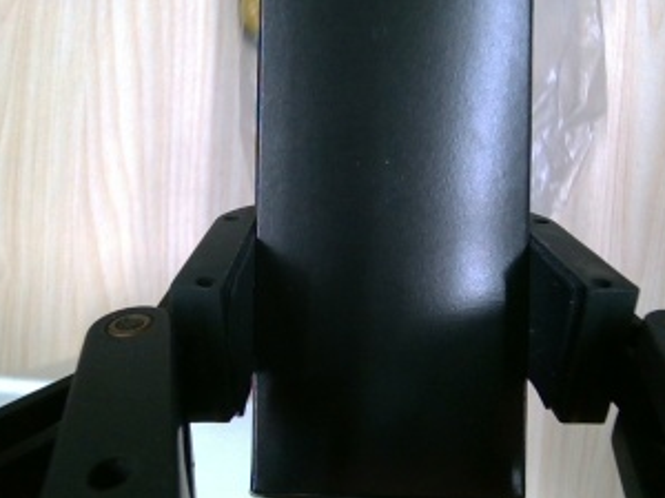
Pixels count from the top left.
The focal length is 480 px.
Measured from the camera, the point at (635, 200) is 24.7 cm away.
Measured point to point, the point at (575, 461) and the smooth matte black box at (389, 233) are 23.3 cm apart.
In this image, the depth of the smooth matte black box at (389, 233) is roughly 9.1 cm.
